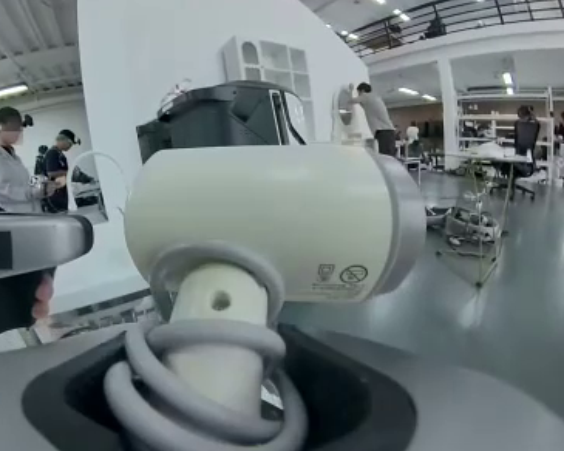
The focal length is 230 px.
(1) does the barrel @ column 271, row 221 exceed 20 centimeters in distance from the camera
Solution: nope
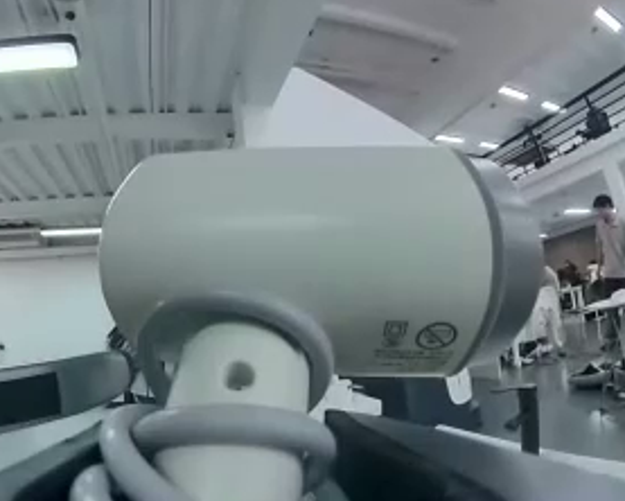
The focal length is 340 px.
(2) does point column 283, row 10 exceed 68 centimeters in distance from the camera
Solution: yep
